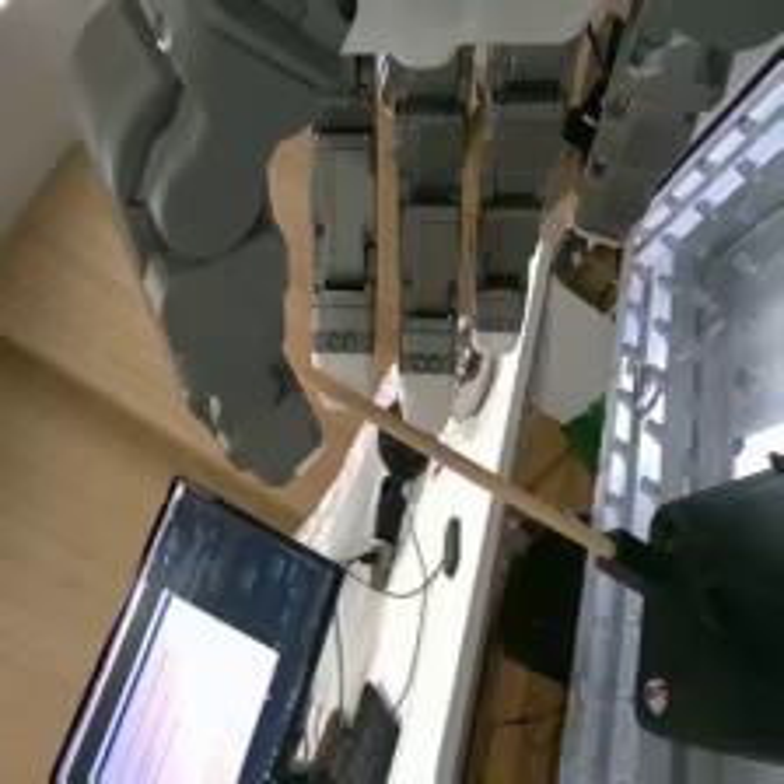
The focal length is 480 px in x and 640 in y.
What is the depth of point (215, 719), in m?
0.749
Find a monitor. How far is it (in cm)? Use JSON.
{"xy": [208, 663], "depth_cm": 76.7}
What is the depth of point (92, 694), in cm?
73.9
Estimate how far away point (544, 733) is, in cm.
137.4
